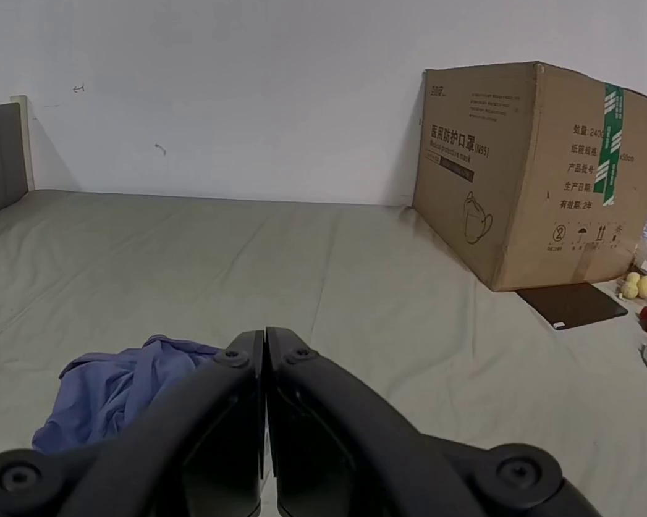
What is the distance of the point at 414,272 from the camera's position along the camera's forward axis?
81.4 cm

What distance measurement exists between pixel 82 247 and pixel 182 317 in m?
0.395

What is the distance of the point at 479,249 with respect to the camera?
82.9 cm

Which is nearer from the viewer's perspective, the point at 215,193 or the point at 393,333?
the point at 393,333

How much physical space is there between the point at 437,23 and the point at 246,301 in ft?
3.571

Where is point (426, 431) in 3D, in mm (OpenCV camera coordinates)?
(137, 229, 425)

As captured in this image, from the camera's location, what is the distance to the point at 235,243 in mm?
865

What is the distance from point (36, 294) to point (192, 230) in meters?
0.458

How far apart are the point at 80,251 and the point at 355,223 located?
0.768 m

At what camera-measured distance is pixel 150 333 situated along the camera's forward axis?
52.2cm

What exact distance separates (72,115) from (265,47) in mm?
772

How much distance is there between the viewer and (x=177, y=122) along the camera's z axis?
1064 mm

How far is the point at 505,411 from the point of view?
45.1 centimetres

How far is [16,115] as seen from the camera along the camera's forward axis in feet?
2.884

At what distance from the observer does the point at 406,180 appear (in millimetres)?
1252

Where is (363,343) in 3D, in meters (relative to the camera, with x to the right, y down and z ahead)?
(0.067, 0.142, 0.578)

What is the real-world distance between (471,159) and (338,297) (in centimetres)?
50.6

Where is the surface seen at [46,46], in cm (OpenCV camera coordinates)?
(-102.4, -74.3, 84.8)

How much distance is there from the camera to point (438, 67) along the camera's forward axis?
1.068 meters

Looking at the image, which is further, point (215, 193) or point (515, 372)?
point (215, 193)

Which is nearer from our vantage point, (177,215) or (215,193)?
(177,215)
